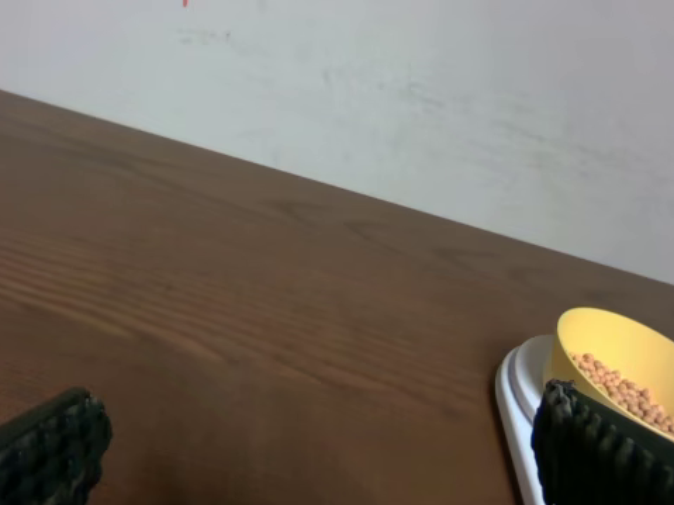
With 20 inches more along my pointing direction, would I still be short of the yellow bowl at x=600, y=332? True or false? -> False
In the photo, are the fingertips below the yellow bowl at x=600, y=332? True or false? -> True
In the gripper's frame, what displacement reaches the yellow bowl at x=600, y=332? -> Right: 8.3 inches / down: 5.3 inches / forward: 8.5 inches
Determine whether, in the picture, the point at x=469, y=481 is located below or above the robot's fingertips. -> Below
